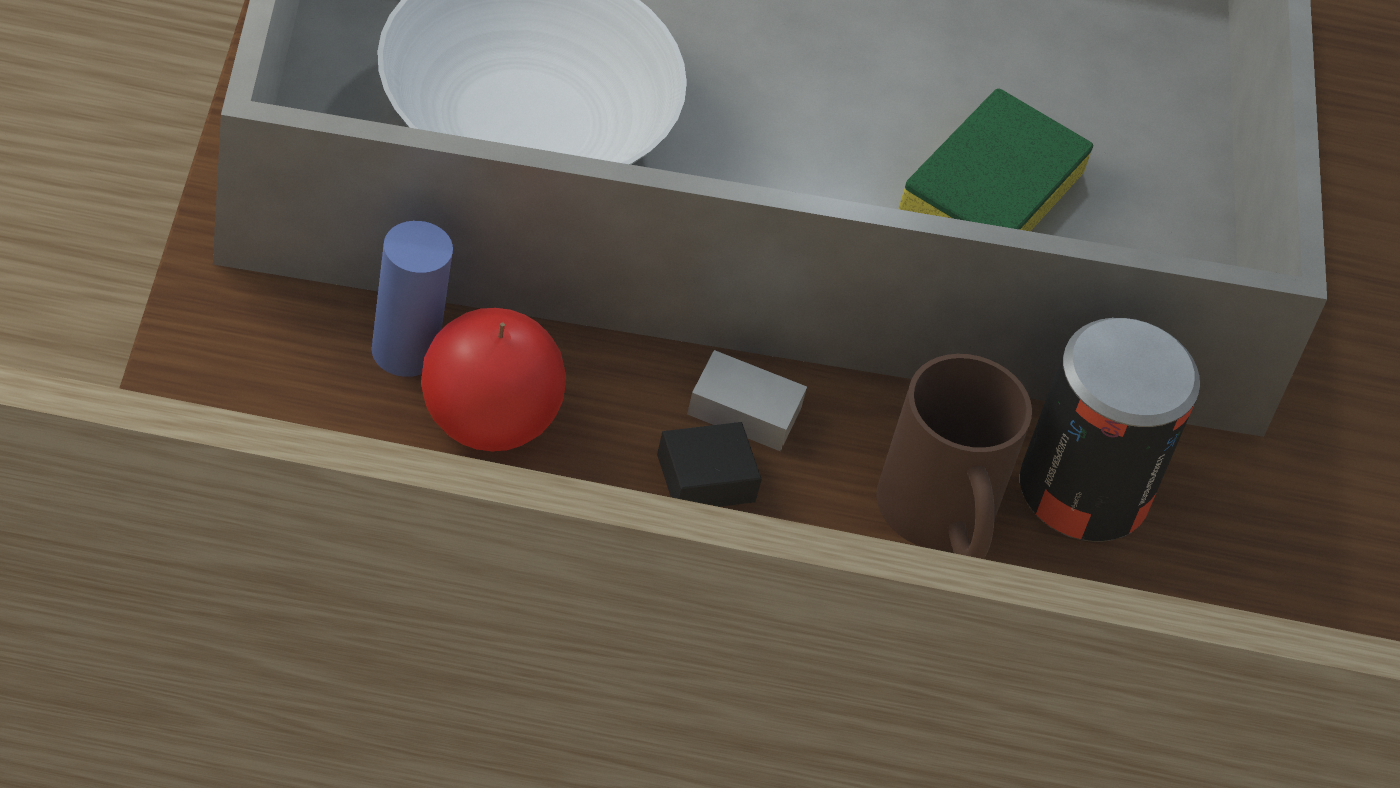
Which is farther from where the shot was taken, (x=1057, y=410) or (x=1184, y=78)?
(x=1184, y=78)

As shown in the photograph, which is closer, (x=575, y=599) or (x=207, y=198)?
(x=575, y=599)

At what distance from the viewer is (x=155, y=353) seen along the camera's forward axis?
1.750m

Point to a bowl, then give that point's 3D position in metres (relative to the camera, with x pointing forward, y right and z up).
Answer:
[536,73], at (1.918, -0.097, 0.190)

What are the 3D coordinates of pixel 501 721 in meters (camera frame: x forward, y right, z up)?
(1.452, -0.089, -0.147)

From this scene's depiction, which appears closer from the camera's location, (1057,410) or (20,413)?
(20,413)

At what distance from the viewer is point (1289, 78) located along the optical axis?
1856mm

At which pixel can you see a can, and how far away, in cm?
[1108,429], 169.0 cm

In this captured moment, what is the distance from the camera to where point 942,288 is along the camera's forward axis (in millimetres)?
1761

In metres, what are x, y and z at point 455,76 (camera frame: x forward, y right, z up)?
(1.904, -0.144, 0.187)

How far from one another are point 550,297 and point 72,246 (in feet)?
3.576

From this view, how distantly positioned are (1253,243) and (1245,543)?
196 millimetres

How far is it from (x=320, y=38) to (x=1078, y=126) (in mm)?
461

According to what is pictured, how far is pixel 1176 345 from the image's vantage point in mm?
1718

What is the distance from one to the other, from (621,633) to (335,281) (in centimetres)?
47.3

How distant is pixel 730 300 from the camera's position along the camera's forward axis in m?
1.783

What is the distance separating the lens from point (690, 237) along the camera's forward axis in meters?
1.747

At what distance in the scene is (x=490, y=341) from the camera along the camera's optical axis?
169.8cm

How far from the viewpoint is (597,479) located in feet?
5.714
